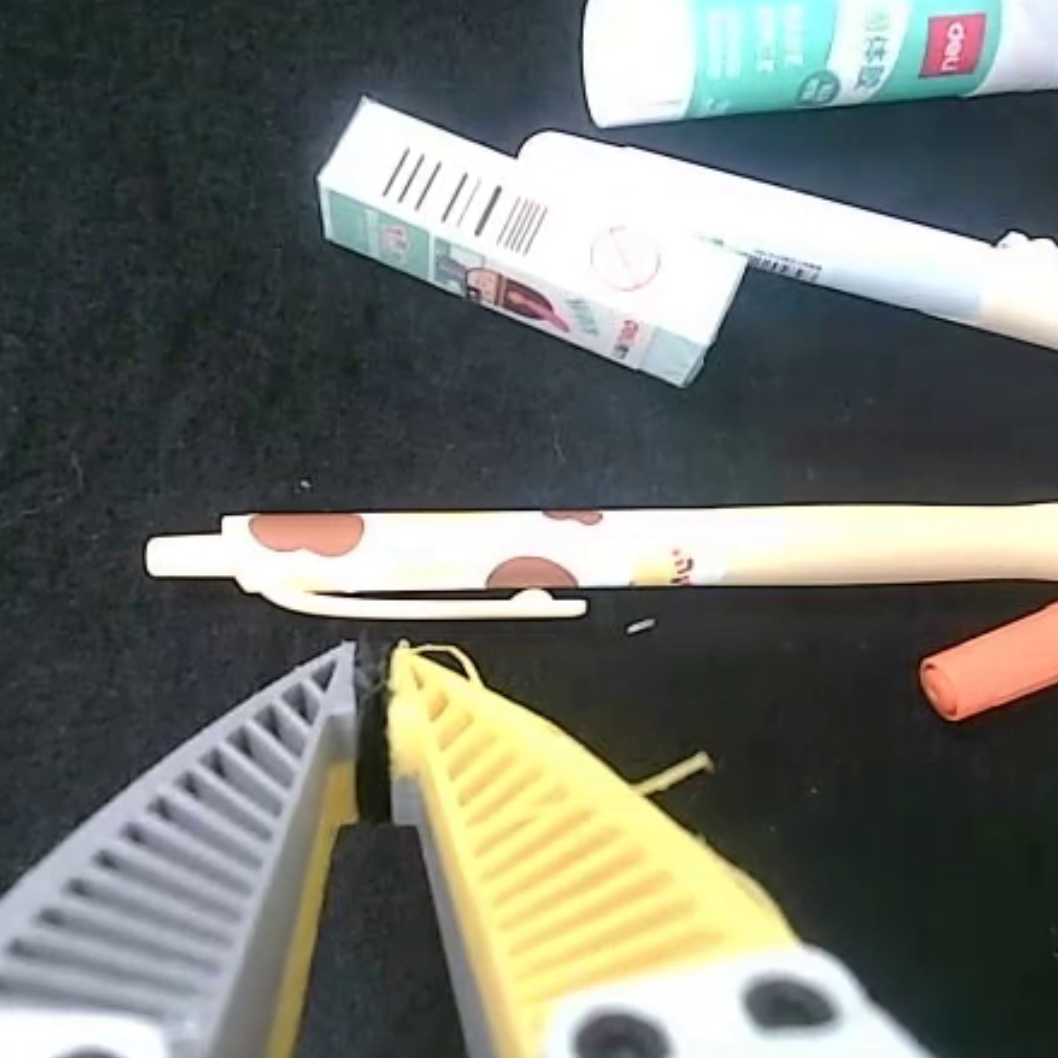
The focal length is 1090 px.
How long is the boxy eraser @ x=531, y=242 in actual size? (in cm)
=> Looks like 6.3 cm.
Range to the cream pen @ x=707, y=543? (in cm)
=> The cream pen @ x=707, y=543 sits about 15.5 cm away.
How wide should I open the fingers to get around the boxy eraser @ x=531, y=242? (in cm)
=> My estimate is 2.1 cm.
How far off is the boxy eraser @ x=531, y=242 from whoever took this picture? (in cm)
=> I'd estimate 16.1 cm.
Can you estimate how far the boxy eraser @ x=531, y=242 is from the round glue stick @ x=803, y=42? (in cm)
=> Straight line: 5.7 cm.
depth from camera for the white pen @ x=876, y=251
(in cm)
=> Its depth is about 16.9 cm.
